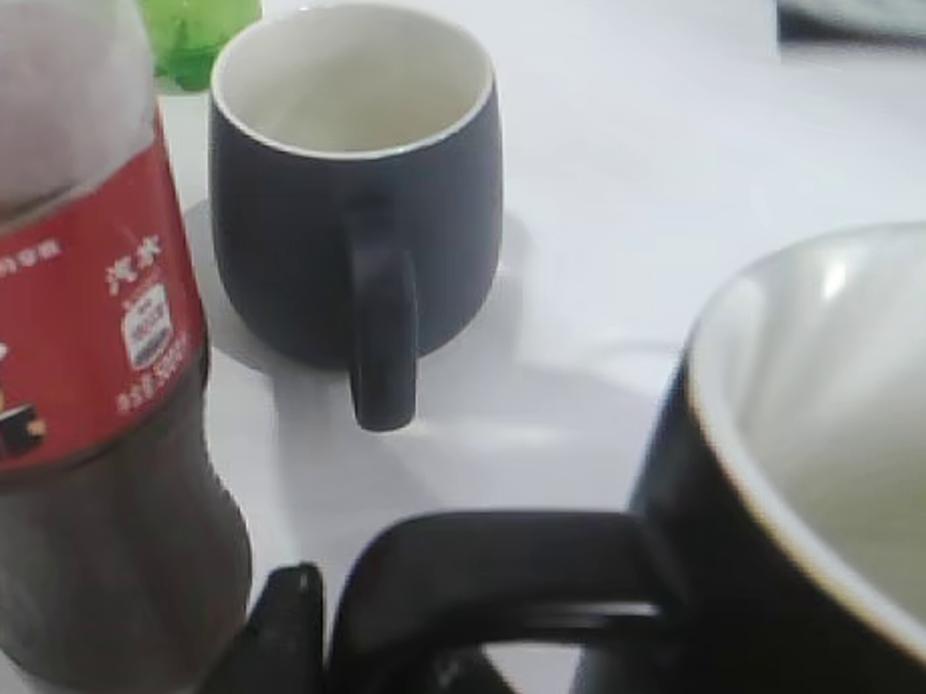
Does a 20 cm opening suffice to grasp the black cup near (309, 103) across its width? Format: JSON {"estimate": true}
